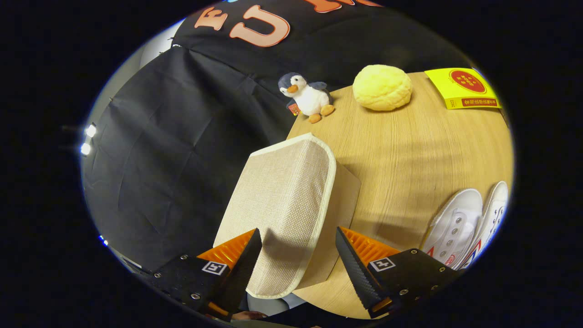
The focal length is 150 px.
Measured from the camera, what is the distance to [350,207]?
25.6 cm

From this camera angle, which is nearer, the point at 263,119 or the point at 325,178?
the point at 325,178

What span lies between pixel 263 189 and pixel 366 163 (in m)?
0.235

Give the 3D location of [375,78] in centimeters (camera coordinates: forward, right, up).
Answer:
(25.1, 18.5, 24.6)

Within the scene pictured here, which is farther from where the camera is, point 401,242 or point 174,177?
point 174,177

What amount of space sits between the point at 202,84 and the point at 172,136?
40.4cm

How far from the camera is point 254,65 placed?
631 mm

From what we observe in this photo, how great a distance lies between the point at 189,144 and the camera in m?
0.647

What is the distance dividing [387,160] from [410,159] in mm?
54

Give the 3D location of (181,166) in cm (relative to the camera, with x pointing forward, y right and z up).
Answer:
(62.6, -60.5, 2.1)

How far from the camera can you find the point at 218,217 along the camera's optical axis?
748 millimetres

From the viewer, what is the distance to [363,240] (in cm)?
11.1

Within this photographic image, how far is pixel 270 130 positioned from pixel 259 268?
2.950 feet

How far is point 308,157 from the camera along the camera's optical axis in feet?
0.578

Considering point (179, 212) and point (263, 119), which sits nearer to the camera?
point (179, 212)

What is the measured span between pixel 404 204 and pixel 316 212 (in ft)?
0.597

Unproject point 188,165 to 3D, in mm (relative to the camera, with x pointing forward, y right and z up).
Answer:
(650, -576, 27)

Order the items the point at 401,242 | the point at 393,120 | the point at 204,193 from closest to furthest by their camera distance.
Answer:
1. the point at 401,242
2. the point at 393,120
3. the point at 204,193

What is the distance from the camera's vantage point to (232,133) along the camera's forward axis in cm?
79.8

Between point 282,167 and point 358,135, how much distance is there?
0.265m

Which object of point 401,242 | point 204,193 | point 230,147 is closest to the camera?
point 401,242

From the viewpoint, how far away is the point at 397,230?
0.198 m

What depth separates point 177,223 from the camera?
0.584 m
